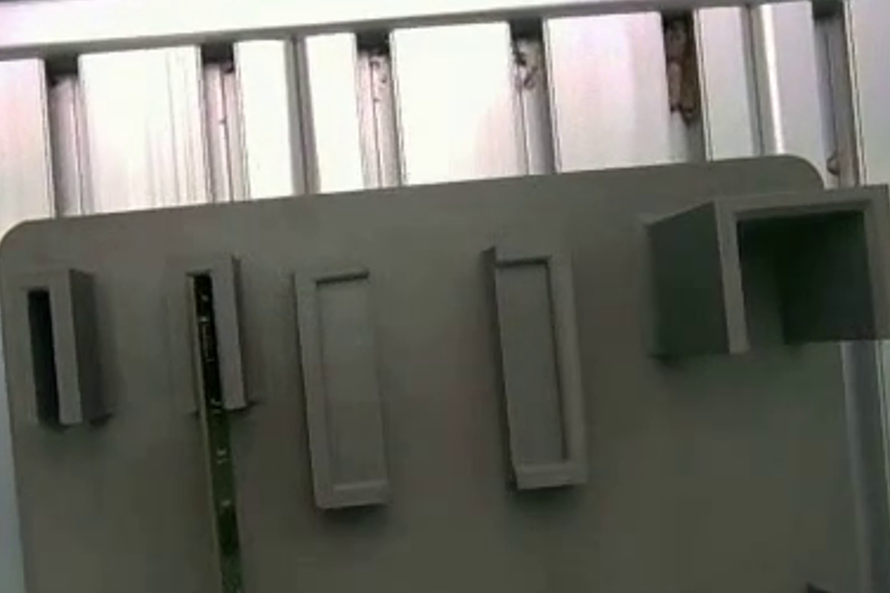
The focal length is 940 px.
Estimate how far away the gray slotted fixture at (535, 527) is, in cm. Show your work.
Real size ≈ 20.5 cm
Edge pixels: (27, 574), (850, 499)
Apparent size = sqrt((850 - 27)^2 + (574 - 499)^2) = 826 px
Distance from the camera = focal length * real size / apparent size = 940 * 20.5 / 826 = 23.3 cm
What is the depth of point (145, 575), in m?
0.23
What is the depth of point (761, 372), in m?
0.23
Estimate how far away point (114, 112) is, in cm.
23.8
